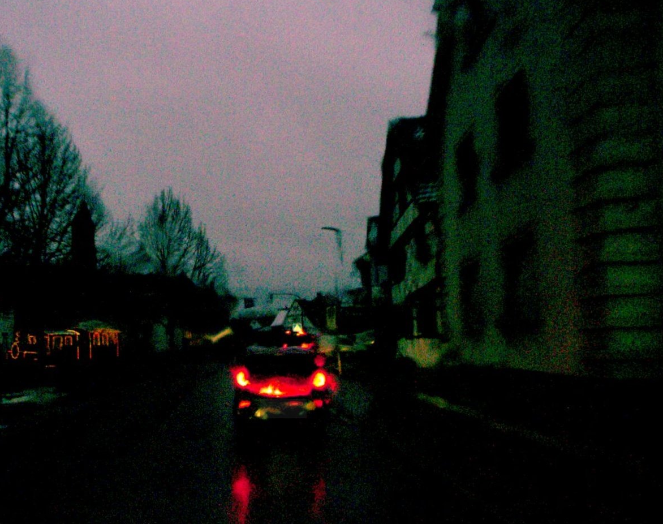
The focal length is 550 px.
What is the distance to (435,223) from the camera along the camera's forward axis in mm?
16233

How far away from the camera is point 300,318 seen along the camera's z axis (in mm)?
52991

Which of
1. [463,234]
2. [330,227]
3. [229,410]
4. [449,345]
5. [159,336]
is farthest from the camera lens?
[159,336]

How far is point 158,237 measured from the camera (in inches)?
1381

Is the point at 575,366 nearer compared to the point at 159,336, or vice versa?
the point at 575,366

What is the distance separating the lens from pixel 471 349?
12.1 meters

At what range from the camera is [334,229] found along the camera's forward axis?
956 inches

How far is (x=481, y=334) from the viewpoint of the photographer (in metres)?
11.4

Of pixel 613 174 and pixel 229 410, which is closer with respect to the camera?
pixel 613 174

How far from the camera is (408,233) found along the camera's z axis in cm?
1972

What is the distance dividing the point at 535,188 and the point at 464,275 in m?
4.01

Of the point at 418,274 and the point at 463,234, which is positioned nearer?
the point at 463,234

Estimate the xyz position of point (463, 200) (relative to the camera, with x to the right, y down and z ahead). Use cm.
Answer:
(271, -123, 1246)

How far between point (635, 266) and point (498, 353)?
381 cm

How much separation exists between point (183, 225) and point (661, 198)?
34.2 meters

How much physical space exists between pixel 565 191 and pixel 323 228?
54.6ft

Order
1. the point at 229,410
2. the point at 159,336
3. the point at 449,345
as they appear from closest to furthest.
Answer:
the point at 229,410 < the point at 449,345 < the point at 159,336

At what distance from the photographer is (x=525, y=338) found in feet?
30.5

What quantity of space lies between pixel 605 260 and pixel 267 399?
191 inches

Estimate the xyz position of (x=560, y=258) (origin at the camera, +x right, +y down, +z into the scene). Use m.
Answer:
(3.08, 0.00, 8.17)

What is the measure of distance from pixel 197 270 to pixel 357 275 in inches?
623

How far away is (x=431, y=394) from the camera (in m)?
12.1

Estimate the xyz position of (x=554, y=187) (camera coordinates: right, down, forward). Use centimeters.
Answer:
(301, -98, 835)
